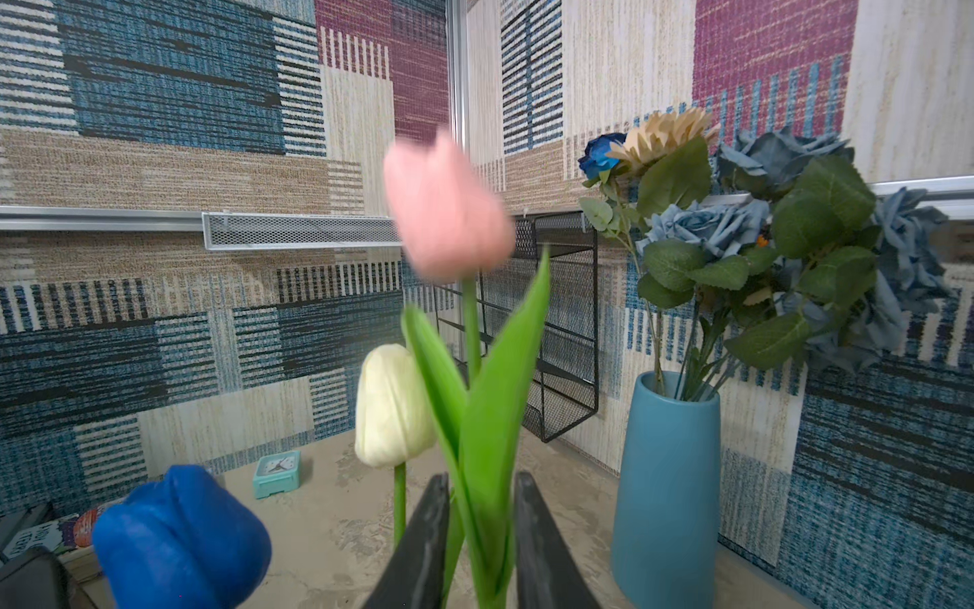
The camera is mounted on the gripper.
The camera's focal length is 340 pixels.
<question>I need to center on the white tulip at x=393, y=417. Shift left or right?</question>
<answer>left</answer>
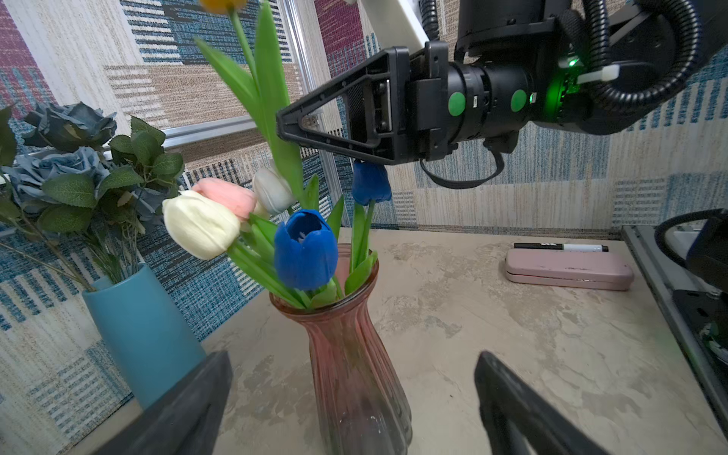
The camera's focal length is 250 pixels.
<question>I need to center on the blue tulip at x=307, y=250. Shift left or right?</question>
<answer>left</answer>
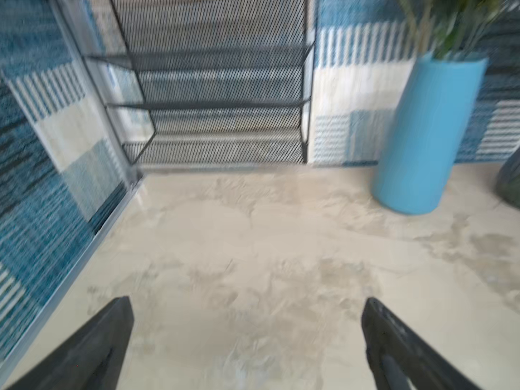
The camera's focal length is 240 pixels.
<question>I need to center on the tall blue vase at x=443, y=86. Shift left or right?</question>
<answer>right</answer>
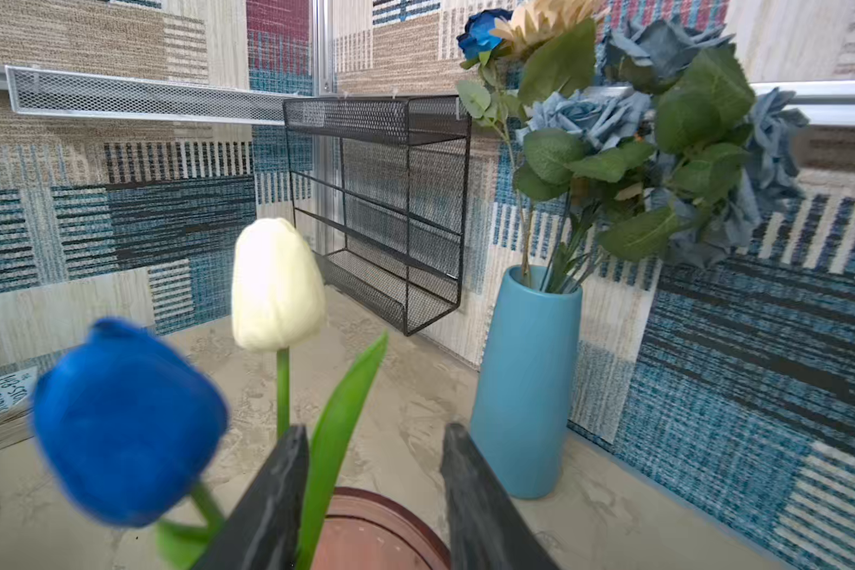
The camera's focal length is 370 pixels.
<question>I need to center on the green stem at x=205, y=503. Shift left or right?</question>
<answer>left</answer>
